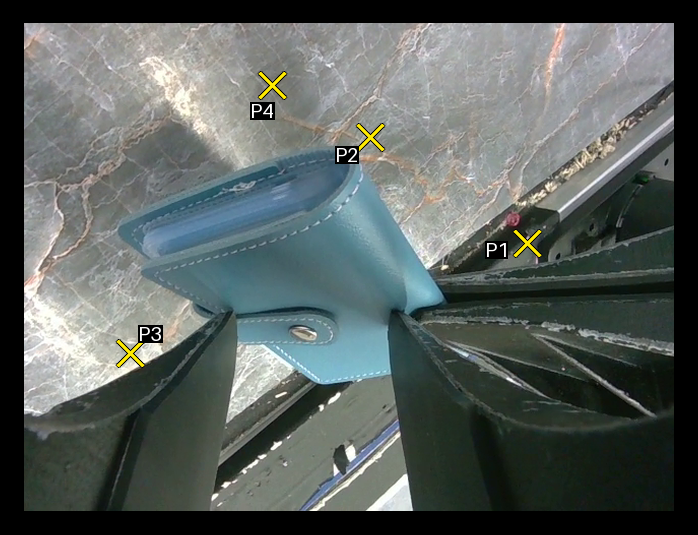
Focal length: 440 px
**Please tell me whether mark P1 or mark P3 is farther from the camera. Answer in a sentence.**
I think mark P1.

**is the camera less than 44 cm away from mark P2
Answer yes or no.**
yes

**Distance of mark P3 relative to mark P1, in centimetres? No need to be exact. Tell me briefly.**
26 cm

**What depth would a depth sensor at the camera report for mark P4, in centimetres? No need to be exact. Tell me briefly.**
Looks like 17 cm.

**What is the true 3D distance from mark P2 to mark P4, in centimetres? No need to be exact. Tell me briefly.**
5 cm

